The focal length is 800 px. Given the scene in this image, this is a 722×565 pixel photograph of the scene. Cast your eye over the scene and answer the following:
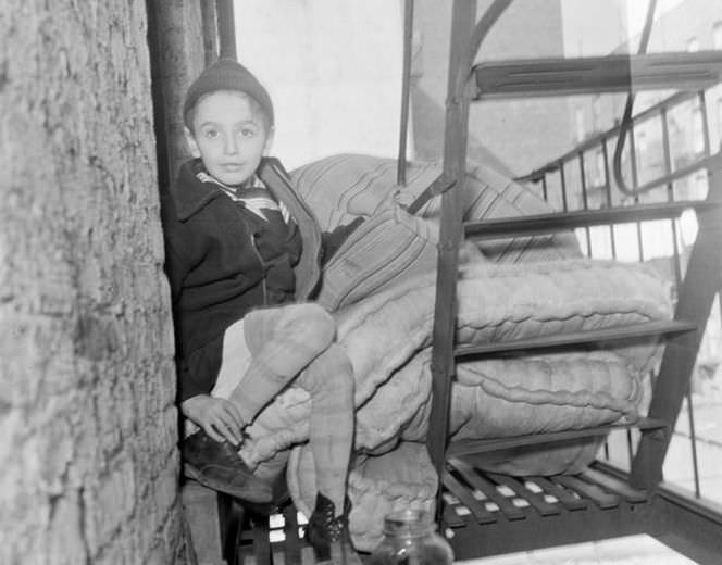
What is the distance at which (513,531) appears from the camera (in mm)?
1709

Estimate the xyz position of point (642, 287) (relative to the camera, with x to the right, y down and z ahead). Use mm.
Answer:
(564, 10, 1604)

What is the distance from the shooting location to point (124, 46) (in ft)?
3.70

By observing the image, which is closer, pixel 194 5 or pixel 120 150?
pixel 120 150

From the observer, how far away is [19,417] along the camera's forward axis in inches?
24.9

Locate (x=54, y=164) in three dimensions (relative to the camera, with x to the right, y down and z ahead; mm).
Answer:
(-288, -111, 752)

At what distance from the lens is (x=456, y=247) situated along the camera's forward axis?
1.34 meters

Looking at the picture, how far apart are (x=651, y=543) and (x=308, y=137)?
276 centimetres

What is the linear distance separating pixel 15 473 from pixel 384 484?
0.94m

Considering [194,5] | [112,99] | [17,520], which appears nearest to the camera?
[17,520]

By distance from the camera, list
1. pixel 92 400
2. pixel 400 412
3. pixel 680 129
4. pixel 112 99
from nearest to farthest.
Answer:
pixel 92 400
pixel 112 99
pixel 400 412
pixel 680 129

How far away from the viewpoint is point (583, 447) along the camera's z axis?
191 cm

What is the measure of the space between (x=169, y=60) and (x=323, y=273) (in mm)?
1064

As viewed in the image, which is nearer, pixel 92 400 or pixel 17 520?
pixel 17 520

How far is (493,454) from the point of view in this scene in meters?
1.89

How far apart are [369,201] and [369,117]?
92.5 inches

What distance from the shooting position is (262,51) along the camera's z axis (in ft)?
14.1

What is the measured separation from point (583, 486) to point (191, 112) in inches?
48.6

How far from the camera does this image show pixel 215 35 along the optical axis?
130 inches

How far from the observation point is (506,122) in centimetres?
643

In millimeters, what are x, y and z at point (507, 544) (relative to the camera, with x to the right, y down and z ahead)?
(310, 557, 1695)

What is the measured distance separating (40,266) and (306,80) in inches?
151
